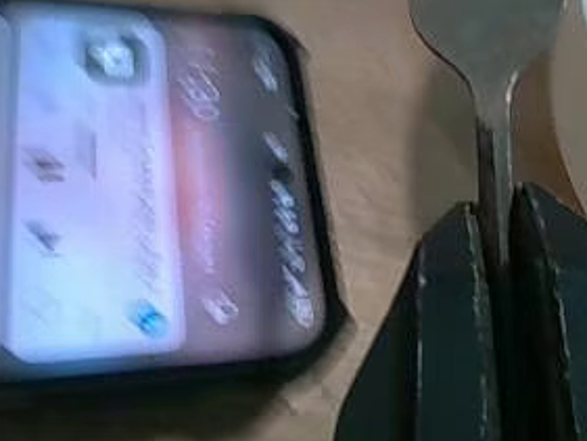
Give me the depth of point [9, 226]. around 12.8 centimeters
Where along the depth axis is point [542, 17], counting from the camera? around 11.2 centimeters
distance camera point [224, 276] around 13.6 centimeters
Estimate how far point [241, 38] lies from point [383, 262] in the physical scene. around 4.9 centimeters
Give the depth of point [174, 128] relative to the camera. around 14.4 centimeters
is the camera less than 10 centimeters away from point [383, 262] no
